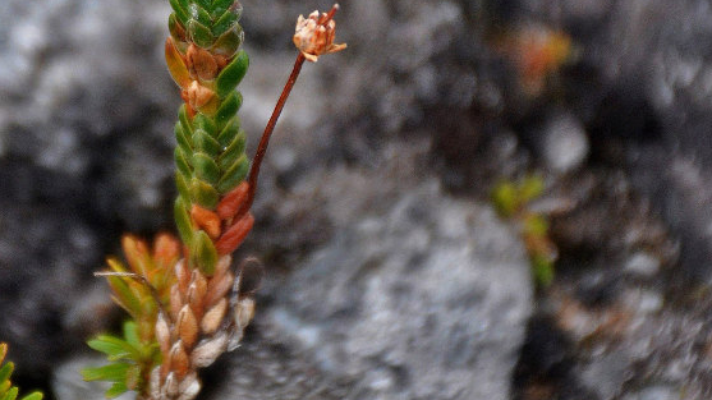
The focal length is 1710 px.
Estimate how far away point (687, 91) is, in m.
0.202
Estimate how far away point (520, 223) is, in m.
0.195
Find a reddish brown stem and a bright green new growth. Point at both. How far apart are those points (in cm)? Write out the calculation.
Reddish brown stem: at (270, 129), depth ≈ 16.5 cm
Bright green new growth: at (202, 46), depth ≈ 15.4 cm
Difference across the image ≈ 1.0 cm
Depth difference = 16.5 - 15.4 = 1.1 cm
Total distance = √(difference across the image² + depth difference²) = √(1.0² + 1.1²) = 1.5 cm
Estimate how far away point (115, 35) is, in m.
0.187
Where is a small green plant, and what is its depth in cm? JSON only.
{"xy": [528, 223], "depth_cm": 19.6}
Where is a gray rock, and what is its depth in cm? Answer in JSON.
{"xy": [370, 384], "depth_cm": 19.1}
